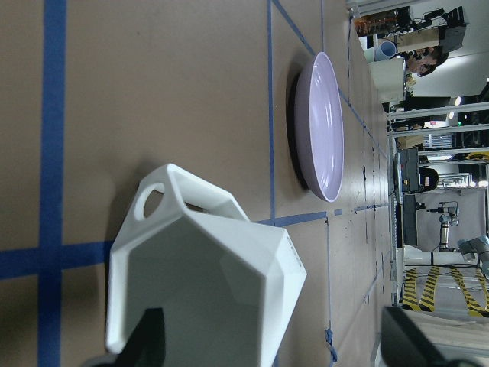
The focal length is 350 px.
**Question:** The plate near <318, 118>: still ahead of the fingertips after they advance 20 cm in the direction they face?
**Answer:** Yes

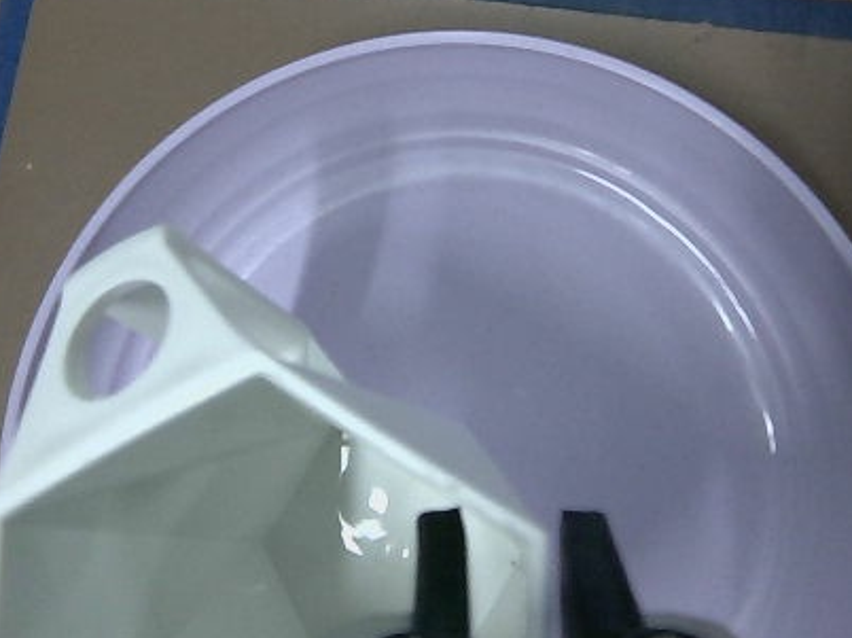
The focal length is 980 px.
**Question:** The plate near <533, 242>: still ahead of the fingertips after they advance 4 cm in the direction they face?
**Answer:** Yes

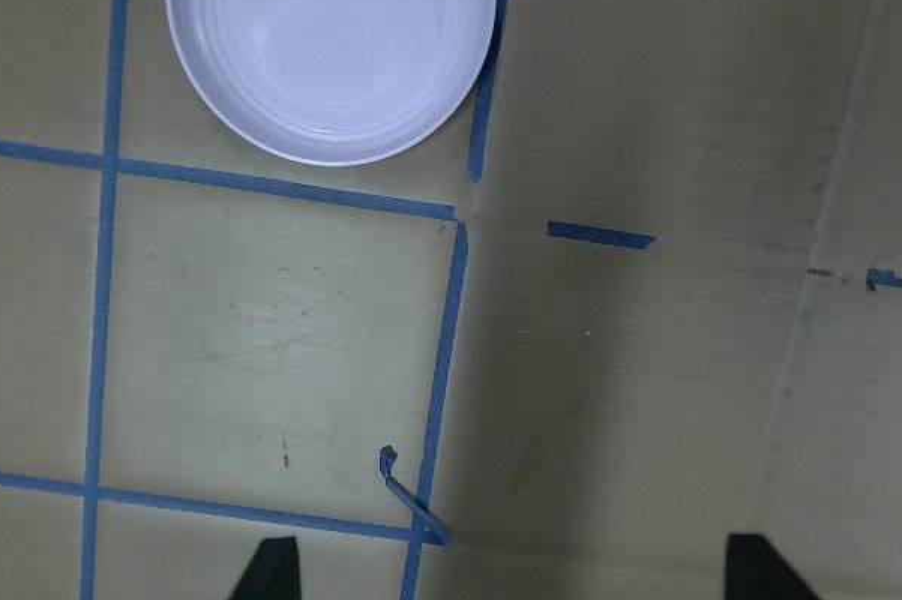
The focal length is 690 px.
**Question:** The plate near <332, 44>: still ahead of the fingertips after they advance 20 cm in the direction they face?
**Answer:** Yes

